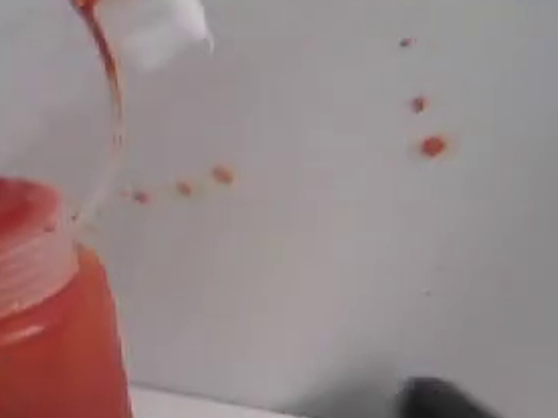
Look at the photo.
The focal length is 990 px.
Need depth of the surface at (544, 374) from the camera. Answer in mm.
About 437 mm.
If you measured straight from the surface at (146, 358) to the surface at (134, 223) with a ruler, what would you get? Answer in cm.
About 8.3 cm, straight-line.
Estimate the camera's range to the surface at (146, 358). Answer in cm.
Roughly 51.9 cm.
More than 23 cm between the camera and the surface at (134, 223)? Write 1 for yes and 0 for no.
1
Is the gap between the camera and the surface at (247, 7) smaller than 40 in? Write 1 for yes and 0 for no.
1
